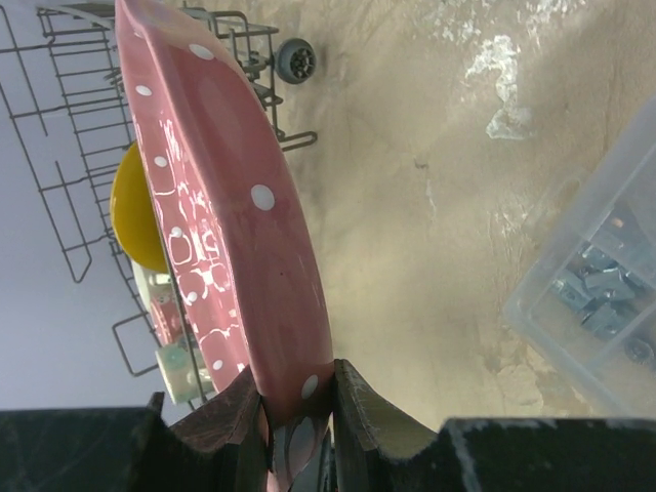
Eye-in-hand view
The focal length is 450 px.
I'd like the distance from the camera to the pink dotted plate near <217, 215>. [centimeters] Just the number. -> 9.6
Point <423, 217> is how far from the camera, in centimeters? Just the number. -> 33.5
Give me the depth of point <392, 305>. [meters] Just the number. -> 0.403
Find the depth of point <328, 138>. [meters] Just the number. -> 0.408
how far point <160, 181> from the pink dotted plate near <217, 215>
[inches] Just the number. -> 6.7
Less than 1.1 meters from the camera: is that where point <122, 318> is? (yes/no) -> Yes.
